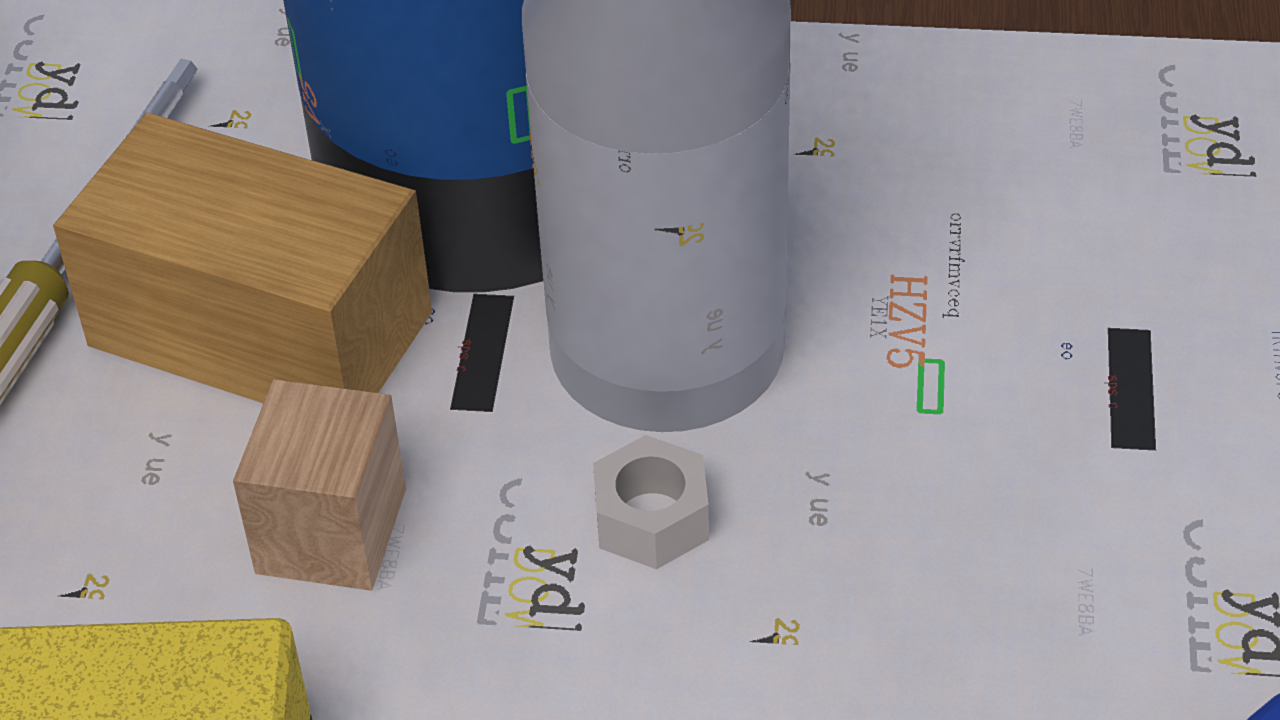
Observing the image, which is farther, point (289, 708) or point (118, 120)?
point (118, 120)

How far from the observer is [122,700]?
508 mm

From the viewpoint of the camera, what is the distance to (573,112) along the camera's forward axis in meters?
0.536

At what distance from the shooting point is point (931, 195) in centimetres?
65.7

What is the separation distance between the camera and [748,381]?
1.977ft

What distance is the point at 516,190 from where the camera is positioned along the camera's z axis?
614mm

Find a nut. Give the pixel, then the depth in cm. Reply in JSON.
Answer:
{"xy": [648, 476], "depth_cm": 58.7}

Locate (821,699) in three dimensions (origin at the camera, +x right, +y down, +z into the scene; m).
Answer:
(0.040, 0.075, 0.551)

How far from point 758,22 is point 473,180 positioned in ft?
0.349

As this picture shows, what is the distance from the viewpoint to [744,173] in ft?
1.804

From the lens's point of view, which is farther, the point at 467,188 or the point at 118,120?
the point at 118,120

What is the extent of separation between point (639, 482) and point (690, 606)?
0.035 metres

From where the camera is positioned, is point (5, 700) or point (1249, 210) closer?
point (5, 700)

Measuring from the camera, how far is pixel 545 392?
0.614 meters

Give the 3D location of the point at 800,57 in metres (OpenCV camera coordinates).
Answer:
(0.045, -0.084, 0.695)

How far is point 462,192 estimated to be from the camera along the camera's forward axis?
612 millimetres

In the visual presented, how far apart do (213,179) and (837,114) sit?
0.575 ft

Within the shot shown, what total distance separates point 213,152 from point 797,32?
0.179m
